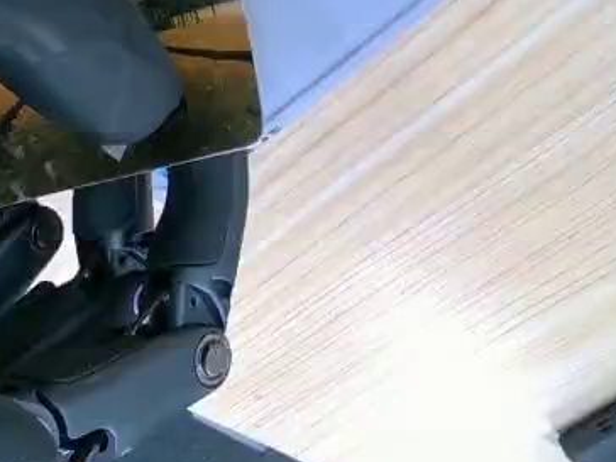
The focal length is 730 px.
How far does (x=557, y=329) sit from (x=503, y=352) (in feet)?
0.07

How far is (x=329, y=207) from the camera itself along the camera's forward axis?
0.21 metres

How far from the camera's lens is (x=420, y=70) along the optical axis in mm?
183

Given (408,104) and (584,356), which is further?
(584,356)

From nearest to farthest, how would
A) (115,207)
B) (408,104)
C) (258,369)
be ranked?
(115,207) < (408,104) < (258,369)

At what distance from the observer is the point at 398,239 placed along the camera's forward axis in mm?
226

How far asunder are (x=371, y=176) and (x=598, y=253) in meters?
0.09

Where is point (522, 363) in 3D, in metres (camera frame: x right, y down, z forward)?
(0.078, 0.049, 0.298)

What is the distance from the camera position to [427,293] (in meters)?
0.25

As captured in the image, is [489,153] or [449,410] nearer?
[489,153]

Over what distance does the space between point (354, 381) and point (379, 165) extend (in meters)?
0.11

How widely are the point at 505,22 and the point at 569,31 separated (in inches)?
0.70

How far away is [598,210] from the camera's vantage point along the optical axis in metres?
0.24

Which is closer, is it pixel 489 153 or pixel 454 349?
pixel 489 153

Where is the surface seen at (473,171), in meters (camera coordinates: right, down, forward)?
(0.044, -0.017, 0.214)

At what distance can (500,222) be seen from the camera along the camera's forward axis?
0.23 meters

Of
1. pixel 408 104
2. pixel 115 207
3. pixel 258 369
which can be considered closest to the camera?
pixel 115 207

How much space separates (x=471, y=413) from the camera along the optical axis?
0.32 meters

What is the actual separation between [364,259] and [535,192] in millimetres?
52

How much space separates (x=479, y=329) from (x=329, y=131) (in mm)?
117

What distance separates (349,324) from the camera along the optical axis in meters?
0.25

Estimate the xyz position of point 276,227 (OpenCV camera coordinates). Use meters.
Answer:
(-0.010, -0.001, 0.208)

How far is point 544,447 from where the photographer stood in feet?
1.17
